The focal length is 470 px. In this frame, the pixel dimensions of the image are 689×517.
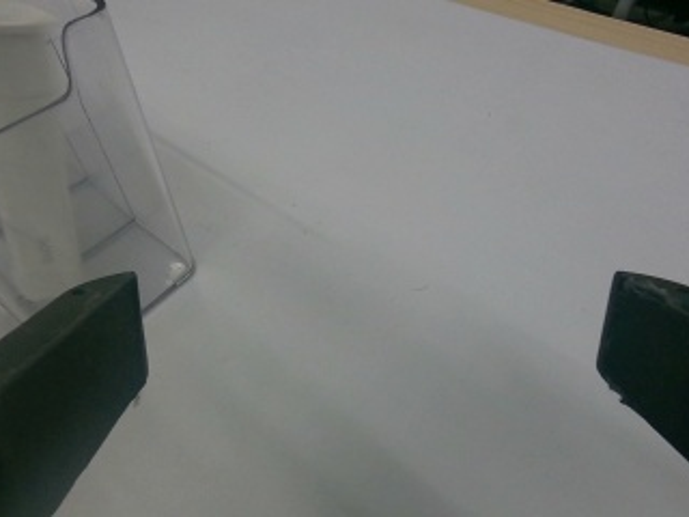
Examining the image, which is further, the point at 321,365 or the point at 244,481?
the point at 321,365

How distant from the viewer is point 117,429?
0.145 m

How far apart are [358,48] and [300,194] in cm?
13.8

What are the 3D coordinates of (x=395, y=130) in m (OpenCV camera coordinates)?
(0.026, -0.066, 0.242)

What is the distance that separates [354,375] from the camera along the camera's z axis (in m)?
0.158

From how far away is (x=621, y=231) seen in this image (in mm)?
197

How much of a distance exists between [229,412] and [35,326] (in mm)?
91

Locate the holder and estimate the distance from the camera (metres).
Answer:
(125, 171), 0.221 metres

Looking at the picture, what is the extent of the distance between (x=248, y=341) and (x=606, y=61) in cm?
26.6

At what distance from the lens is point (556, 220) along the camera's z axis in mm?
201

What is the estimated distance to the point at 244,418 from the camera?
14.8cm

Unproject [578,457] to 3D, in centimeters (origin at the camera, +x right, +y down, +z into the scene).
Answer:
(7.0, 6.0, 14.2)

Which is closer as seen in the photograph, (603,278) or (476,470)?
(476,470)

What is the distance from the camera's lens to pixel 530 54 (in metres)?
0.289

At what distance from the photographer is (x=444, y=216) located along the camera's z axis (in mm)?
204

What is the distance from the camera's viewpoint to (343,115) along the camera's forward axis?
0.824 feet

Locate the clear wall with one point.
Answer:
(22, 162)

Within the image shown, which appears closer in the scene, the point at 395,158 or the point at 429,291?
the point at 429,291

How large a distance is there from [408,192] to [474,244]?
39 mm
